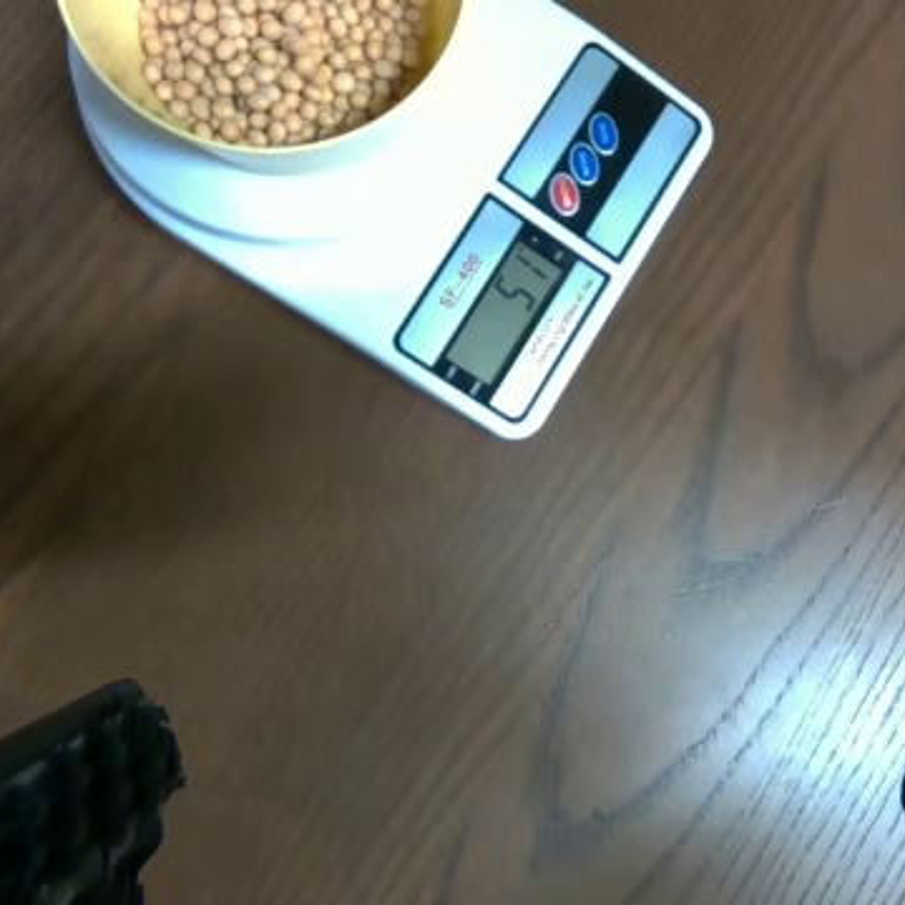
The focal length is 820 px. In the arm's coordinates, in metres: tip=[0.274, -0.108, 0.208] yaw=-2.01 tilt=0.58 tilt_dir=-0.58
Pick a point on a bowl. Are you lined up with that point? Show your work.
Bowl: at (119, 49)
Going straight down, the gripper lands at: (492, 610)
Gap right in the image ≈ -0.120 m
Gap up in the image ≈ 0.175 m
Image right, in the arm's axes = (cos(yaw), sin(yaw)) = (cos(-2.01), sin(-2.01)) = (-0.425, -0.905)
Image up, in the arm's axes = (-sin(yaw), cos(yaw)) = (0.905, -0.425)
Move = gap right · image right + gap up · image up = -0.120 · (-0.425, -0.905) + 0.175 · (0.905, -0.425) = (0.209, 0.034) m
Goal = tip + move = (0.274, -0.108) + (0.209, 0.034) = (0.483, -0.074) m
Distance to move = √(0.209² + 0.034²) = 0.212 m
Lined up (within 0.02 m)? 0.212 ≥ 0.02, so no
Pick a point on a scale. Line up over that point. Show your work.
Scale: at (453, 247)
Going straight down, the gripper lands at: (492, 610)
Gap right in the image ≈ -0.018 m
Gap up in the image ≈ 0.132 m
Image right, in the arm's axes = (cos(yaw), sin(yaw)) = (cos(-2.01), sin(-2.01)) = (-0.425, -0.905)
Image up, in the arm's axes = (-sin(yaw), cos(yaw)) = (0.905, -0.425)
Move = gap right · image right + gap up · image up = -0.018 · (-0.425, -0.905) + 0.132 · (0.905, -0.425) = (0.127, -0.040) m
Goal = tip + move = (0.274, -0.108) + (0.127, -0.040) = (0.401, -0.148) m
Distance to move = √(0.127² + (-0.040)²) = 0.133 m
Lined up before the move (within 0.02 m)? 0.133 ≥ 0.02, so no
